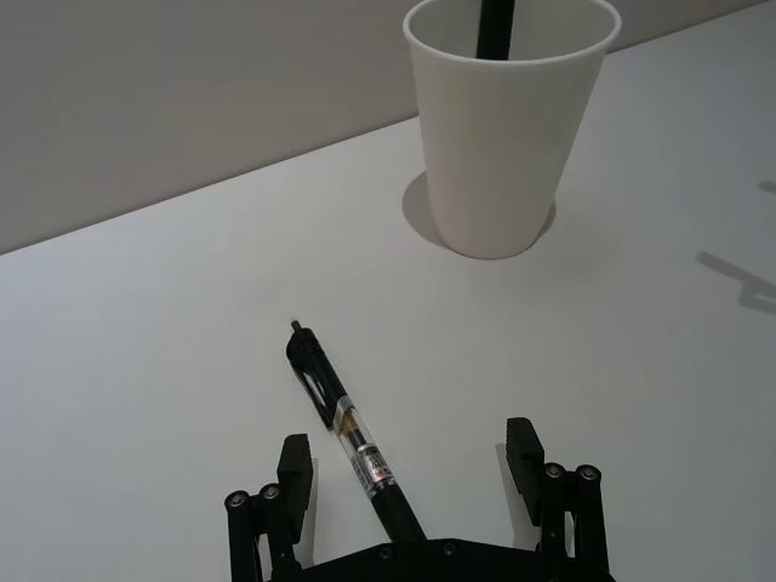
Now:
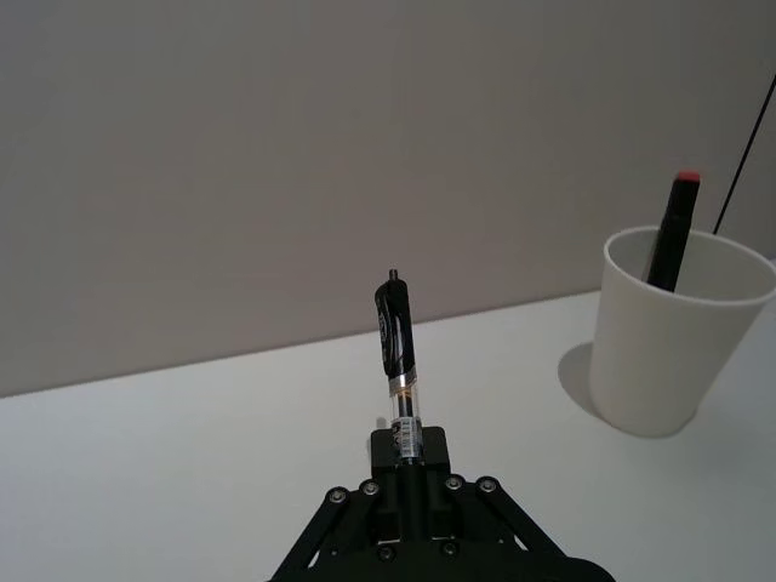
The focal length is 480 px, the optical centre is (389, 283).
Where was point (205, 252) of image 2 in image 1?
out of view
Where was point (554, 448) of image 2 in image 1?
[389, 292]
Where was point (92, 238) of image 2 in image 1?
out of view
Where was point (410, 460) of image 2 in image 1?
moved
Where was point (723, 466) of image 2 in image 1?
[580, 275]
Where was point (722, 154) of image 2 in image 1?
out of view
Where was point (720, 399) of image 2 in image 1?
[584, 202]
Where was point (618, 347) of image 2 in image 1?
[443, 151]
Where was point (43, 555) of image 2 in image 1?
out of view
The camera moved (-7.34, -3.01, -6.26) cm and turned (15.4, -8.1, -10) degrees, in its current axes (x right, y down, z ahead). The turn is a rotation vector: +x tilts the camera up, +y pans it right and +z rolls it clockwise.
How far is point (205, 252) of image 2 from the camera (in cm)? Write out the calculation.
Same point in image 1: out of view, so can't triangulate
Depth by eye ≈ 31.9 cm
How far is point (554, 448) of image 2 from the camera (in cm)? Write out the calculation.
Same point in image 1: (389, 292)
Lens distortion: small
Without the rotation = (389, 292) rotated by (-15.4, 8.1, 10) degrees = (445, 431)
Parallax in x = 445 − 554 = -109 px
Pixels from centre = 445 − 389 = 56 px
Depth = (focal length × move right − pixels from centre × move ahead) ÷ parallax = (480 × (-7.34) − 56 × (-6.26)) ÷ (-109) = (-3523.2 − (-350.56)) ÷ (-109) = -3172.64 ÷ (-109) = 29.1 cm
